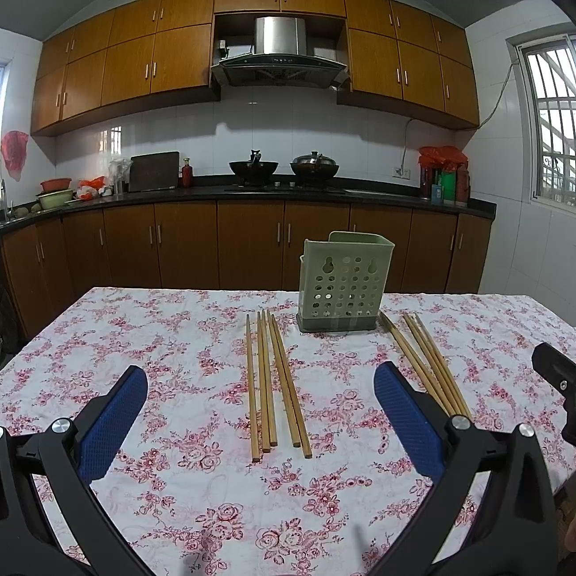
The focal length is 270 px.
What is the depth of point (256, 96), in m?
1.668
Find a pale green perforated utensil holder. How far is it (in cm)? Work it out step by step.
Pixel: (340, 287)
Opposite edges: (341, 331), (349, 232)
Apparent span = sqrt((349 - 341)^2 + (331 - 232)^2) = 99 px
True span ≈ 15.4 cm
Depth = focal length * true span / apparent span = 270 * 15.4 / 99 = 42.0 cm
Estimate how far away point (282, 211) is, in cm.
146.0
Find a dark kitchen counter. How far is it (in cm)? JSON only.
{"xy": [301, 195], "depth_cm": 141.6}
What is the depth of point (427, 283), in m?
1.596
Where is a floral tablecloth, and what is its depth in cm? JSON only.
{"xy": [182, 354], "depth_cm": 34.7}
